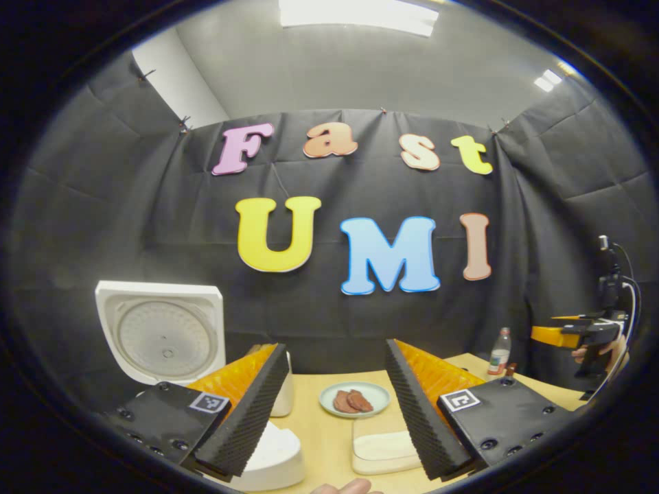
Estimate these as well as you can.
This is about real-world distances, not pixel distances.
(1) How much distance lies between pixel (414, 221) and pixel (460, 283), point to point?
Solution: 359 millimeters
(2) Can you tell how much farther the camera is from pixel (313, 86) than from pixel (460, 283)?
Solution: 928 millimeters
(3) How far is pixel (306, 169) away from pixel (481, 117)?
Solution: 2467 millimeters
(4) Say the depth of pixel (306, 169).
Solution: 905 millimeters
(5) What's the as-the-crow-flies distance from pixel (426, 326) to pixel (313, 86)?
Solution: 2539 millimeters
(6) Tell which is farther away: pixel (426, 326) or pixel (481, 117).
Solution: pixel (481, 117)
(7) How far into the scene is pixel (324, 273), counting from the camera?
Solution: 821 millimeters
